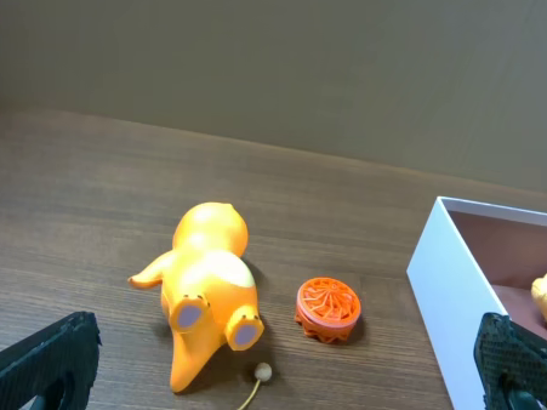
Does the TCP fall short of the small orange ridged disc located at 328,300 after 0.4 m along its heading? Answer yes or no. No.
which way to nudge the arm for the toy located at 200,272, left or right Left.
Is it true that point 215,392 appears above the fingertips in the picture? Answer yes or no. No.
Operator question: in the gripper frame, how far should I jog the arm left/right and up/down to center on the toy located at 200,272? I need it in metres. Left by 0.056 m; down by 0.084 m.
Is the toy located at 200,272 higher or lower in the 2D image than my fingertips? Higher.
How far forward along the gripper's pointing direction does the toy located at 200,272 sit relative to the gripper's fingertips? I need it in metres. 0.133 m.
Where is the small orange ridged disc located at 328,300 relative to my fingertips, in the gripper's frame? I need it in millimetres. Right by 31 mm; down by 144 mm; forward by 175 mm.
